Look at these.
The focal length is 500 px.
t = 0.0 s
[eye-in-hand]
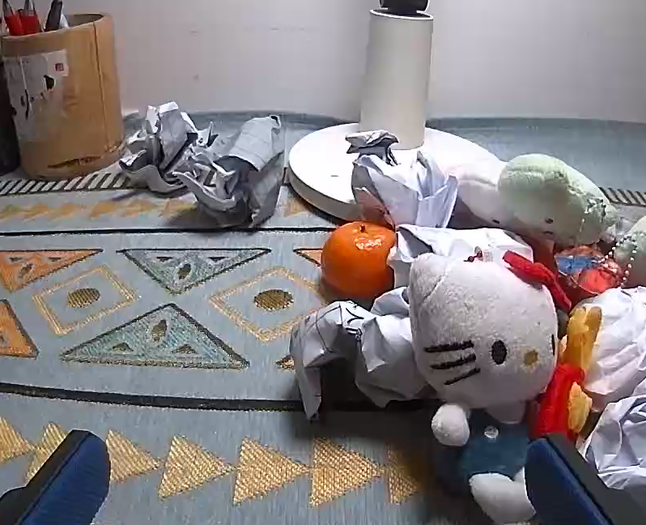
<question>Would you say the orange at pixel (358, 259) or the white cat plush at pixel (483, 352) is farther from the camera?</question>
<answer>The orange.</answer>
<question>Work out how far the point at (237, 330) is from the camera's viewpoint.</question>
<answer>22.2 cm.</answer>
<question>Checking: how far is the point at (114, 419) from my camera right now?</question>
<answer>17.7 cm.</answer>
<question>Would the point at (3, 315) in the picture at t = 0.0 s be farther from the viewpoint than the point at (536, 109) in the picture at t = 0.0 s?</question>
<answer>No.</answer>
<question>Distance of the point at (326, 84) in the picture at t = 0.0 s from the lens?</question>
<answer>41.2 cm.</answer>
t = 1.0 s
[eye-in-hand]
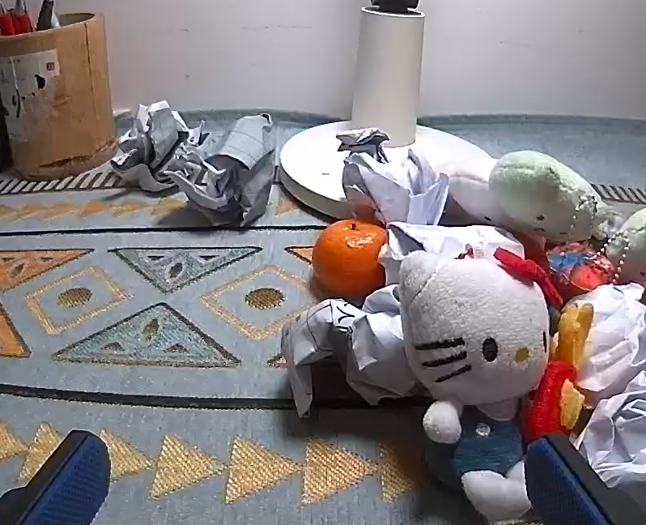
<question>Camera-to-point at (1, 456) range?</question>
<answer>15.4 cm.</answer>
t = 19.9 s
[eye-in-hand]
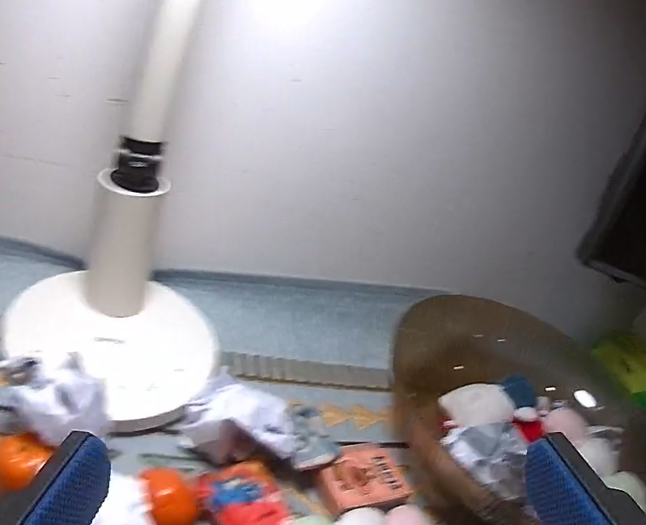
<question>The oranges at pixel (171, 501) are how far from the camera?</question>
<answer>21.5 cm.</answer>
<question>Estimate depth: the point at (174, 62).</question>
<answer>27.7 cm.</answer>
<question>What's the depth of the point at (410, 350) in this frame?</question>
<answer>39.5 cm.</answer>
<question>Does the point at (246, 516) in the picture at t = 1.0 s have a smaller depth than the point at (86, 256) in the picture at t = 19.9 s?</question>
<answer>Yes.</answer>
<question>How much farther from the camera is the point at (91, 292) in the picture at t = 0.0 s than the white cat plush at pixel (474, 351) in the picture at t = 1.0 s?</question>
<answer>10.1 cm.</answer>
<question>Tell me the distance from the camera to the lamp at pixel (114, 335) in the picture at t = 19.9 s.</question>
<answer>32.7 cm.</answer>
